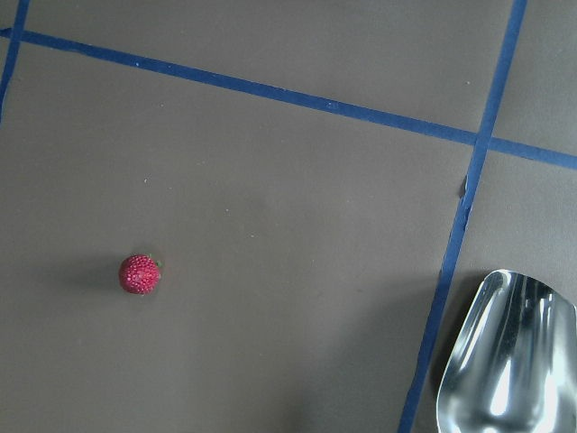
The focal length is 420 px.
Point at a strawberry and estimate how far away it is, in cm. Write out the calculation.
Pixel: (139, 274)
Edges: (139, 254), (139, 293)
Apparent span = 293 − 254 = 39 px
Actual span ≈ 3.1 cm
Depth = focal length × actual span ÷ apparent span = 420 × 3.1 ÷ 39 = 33.4 cm
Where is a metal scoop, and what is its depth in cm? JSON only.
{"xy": [509, 379], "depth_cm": 30.3}
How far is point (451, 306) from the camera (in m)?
0.328
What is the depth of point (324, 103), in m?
0.335
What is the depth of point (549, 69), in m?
0.318
